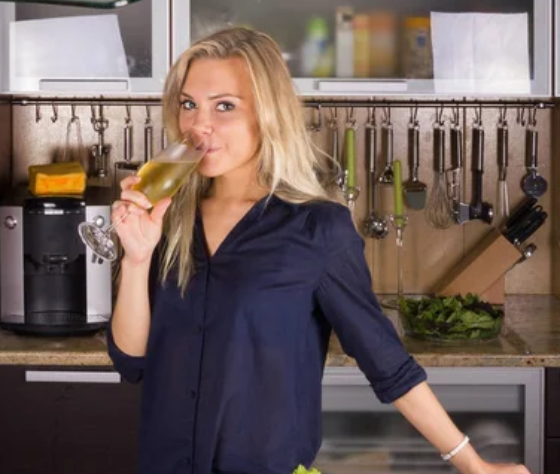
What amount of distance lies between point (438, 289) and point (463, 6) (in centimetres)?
90

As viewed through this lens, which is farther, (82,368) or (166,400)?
(82,368)

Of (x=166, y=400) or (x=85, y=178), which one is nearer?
(x=166, y=400)

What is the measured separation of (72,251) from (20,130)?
0.61 meters

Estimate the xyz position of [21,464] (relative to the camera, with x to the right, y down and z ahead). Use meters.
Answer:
(-0.68, 0.60, 3.69)

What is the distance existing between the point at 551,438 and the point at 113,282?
4.23 ft

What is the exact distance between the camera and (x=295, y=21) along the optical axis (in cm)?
391

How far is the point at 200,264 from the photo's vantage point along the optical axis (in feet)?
8.14

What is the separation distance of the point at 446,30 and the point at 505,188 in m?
0.60

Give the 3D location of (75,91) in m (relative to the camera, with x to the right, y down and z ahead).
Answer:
(-0.56, -0.40, 3.81)

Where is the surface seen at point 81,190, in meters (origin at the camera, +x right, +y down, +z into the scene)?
(-0.55, -0.13, 3.89)

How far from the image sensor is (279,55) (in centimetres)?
254

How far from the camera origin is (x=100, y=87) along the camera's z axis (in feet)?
12.6

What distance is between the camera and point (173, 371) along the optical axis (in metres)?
2.45

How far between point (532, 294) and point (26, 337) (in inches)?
63.0

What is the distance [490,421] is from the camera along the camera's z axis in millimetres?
3694

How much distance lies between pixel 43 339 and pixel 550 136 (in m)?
1.69

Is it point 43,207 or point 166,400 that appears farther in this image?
point 43,207

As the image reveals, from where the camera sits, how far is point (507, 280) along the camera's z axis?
4.38m

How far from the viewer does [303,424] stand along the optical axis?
245cm

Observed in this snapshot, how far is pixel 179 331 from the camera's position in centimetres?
245
